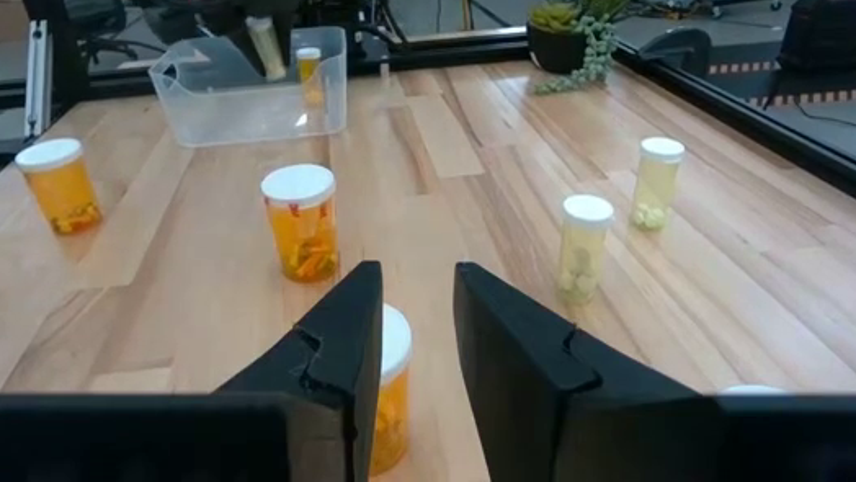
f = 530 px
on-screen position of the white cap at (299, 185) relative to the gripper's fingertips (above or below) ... above
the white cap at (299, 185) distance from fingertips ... 8.8 inches
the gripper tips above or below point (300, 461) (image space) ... above
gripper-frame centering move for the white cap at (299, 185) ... 2.3 inches to the left, 2.1 inches down
